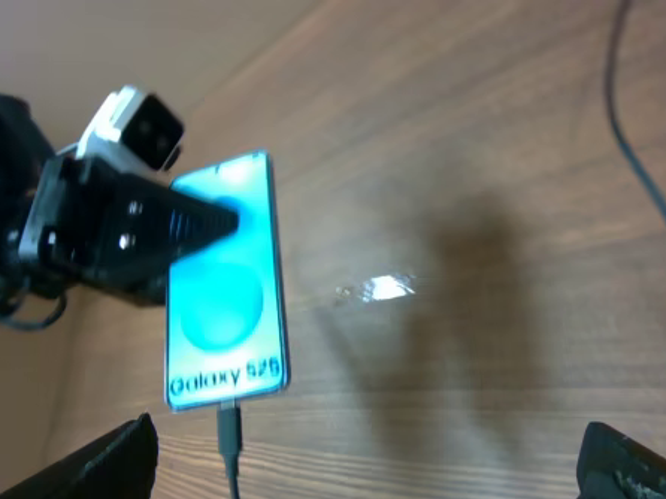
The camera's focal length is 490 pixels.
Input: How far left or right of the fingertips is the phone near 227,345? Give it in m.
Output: Taken left-right from the claw, the phone near 227,345 is located 0.073 meters to the left.
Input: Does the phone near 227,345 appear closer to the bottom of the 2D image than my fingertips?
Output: No.
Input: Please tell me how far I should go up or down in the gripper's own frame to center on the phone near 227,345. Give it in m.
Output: The up/down offset of the phone near 227,345 from the tool axis, in gripper coordinates, is 0.070 meters down.
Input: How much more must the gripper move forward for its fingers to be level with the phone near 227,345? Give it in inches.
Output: The axial distance from the jaws to the phone near 227,345 is 5.5 inches.
